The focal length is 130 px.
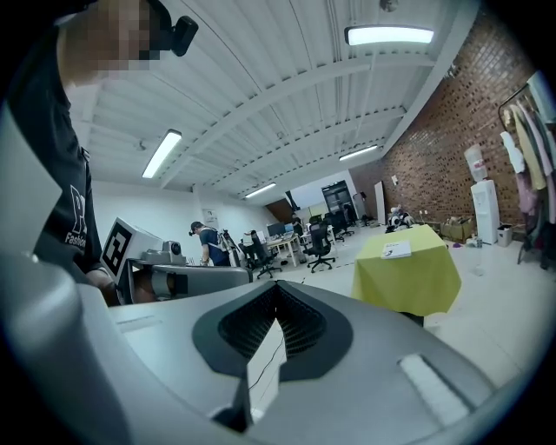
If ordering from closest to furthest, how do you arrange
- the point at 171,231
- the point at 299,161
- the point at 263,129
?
1. the point at 263,129
2. the point at 171,231
3. the point at 299,161

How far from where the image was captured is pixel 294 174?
471.9 centimetres

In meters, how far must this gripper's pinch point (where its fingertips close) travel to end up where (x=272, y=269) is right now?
3.54

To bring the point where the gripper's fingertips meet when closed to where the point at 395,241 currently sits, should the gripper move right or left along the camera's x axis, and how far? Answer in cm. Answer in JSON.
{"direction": "right", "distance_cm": 93.6}

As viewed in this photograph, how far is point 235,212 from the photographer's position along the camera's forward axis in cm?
462.2

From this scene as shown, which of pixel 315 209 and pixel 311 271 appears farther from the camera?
pixel 315 209

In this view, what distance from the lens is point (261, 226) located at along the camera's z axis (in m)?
5.63

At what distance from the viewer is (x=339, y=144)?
11.126 feet

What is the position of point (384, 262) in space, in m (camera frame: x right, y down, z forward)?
(0.699, 0.304, 0.704)

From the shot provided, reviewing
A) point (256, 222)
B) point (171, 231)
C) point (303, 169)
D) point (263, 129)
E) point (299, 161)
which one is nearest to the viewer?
point (263, 129)

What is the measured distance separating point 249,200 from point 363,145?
4.76 m

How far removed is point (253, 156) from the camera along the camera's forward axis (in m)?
3.00

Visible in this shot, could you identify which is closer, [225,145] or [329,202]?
[225,145]

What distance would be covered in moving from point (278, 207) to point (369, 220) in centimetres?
485.7

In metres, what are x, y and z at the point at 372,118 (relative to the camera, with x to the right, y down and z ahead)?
(2.144, -2.249, 2.199)

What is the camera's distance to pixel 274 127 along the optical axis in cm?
222.4

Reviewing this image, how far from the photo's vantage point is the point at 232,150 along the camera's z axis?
2.56m

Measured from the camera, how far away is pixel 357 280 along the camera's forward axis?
2.784 ft

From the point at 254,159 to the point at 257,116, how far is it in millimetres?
1359

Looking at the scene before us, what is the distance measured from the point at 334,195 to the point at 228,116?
200.58 inches

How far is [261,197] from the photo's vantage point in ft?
17.56

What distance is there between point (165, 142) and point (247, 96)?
1.25 meters

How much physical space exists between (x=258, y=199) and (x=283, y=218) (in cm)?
133.1

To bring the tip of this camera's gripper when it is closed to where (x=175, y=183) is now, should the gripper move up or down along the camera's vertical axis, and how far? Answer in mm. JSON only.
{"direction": "up", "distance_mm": 932}

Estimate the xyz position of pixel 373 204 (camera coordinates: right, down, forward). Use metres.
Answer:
(4.863, -0.624, 5.822)

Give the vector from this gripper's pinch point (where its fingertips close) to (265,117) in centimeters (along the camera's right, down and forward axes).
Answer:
(-21.6, -174.9, 182.5)

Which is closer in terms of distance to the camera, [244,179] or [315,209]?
[244,179]
